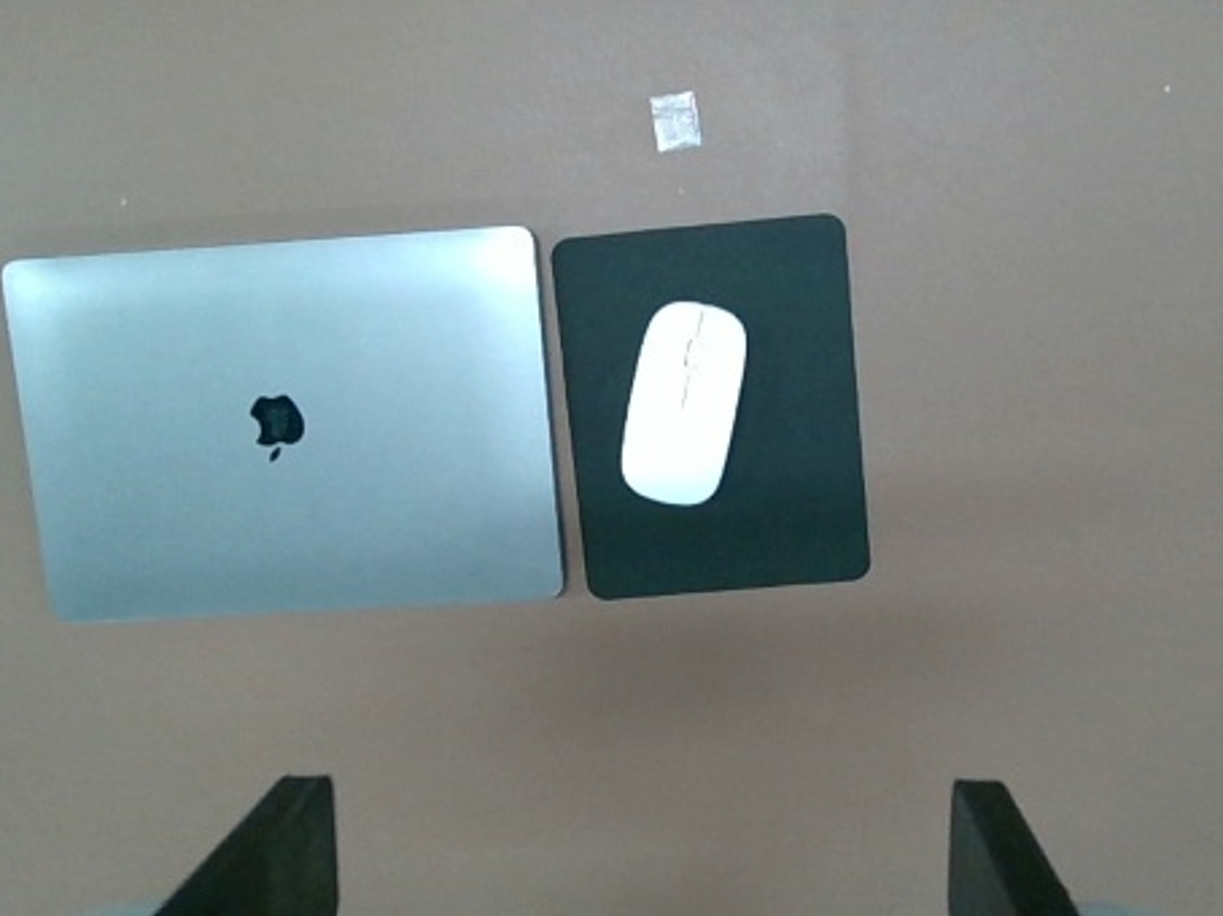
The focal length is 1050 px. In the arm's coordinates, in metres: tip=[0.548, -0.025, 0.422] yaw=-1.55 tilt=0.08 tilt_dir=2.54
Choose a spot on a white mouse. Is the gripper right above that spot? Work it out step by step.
White mouse: pixel (682, 410)
Going straight down, the gripper lands at: (729, 406)
Error right in the image ≈ -0.026 m
Error up in the image ≈ -0.001 m
Image right, in the arm's axes = (cos(yaw), sin(yaw)) = (cos(-1.55), sin(-1.55)) = (0.021, -1.000)
Image up, in the arm's axes = (-sin(yaw), cos(yaw)) = (1.000, 0.021)
Move = error right × image right + error up × image up = -0.026 × (0.021, -1.000) + (-0.001) × (1.000, 0.021) = (-0.002, 0.026) m
Goal = tip + move = (0.548, -0.025) + (-0.002, 0.026) = (0.546, 0.001) m
Length of the move = √((-0.002)² + 0.026²) = 0.026 m
Lined up (within 0.02 m)? 0.026 ≥ 0.02, so no
